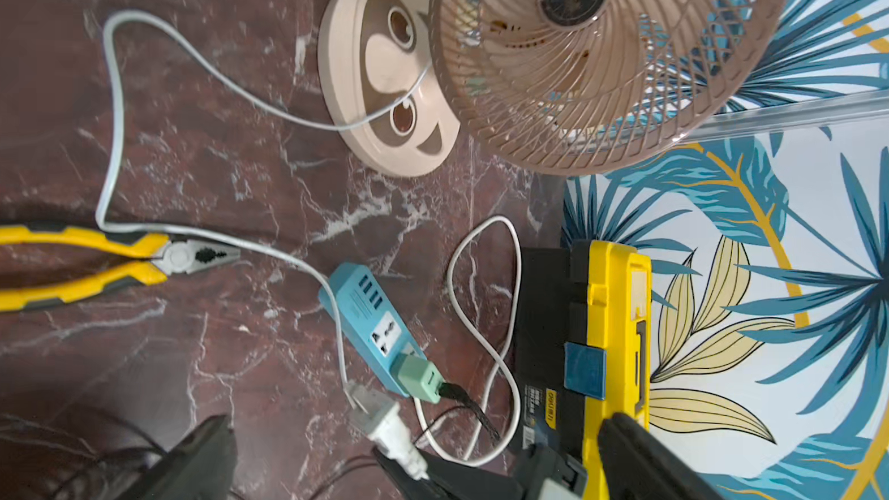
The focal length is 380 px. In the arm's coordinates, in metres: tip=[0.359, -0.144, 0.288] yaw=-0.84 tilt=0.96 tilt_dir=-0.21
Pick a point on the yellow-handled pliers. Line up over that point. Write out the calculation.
Yellow-handled pliers: at (166, 256)
Spot straight below the gripper: (131, 300)
Error right in the picture ≈ 0.017 m
Error up in the picture ≈ 0.029 m
Picture right, in the arm's axes = (cos(yaw), sin(yaw)) = (cos(-0.84), sin(-0.84)) = (0.667, -0.745)
Picture up, in the arm's axes = (-sin(yaw), cos(yaw)) = (0.745, 0.667)
Move = error right × picture right + error up × picture up = 0.017 × (0.667, -0.745) + 0.029 × (0.745, 0.667) = (0.033, 0.007) m
Target = tip + move = (0.359, -0.144) + (0.033, 0.007) = (0.392, -0.137) m
Distance to move = √(0.033² + 0.007²) = 0.034 m
Lined up already (within 0.02 m)? 0.034 ≥ 0.02, so no
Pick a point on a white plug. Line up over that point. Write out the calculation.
White plug: at (373, 417)
Spot straight below the gripper: (131, 300)
Error right in the picture ≈ 0.051 m
Error up in the picture ≈ -0.036 m
Picture right, in the arm's axes = (cos(yaw), sin(yaw)) = (cos(-0.84), sin(-0.84)) = (0.667, -0.745)
Picture up, in the arm's axes = (-sin(yaw), cos(yaw)) = (0.745, 0.667)
Move = error right × picture right + error up × picture up = 0.051 × (0.667, -0.745) + (-0.036) × (0.745, 0.667) = (0.007, -0.062) m
Target = tip + move = (0.359, -0.144) + (0.007, -0.062) = (0.366, -0.206) m
Distance to move = √(0.007² + (-0.062)²) = 0.062 m
Lined up already (within 0.02 m)? 0.062 ≥ 0.02, so no
